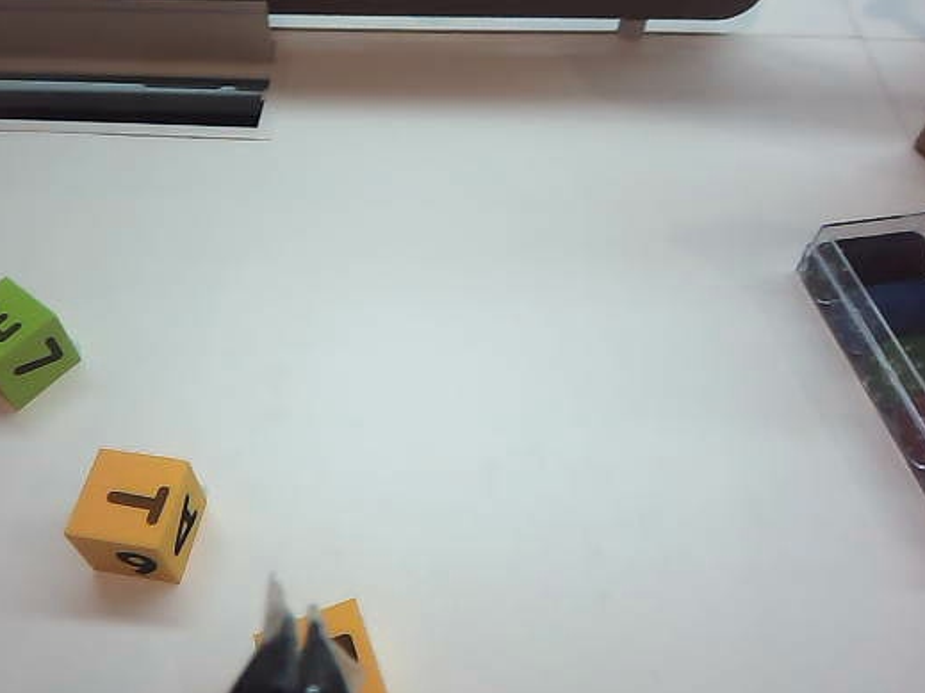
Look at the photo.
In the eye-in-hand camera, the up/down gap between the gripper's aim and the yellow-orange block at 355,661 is 24.2 centimeters down.
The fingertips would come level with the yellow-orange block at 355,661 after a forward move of 17.3 centimeters.
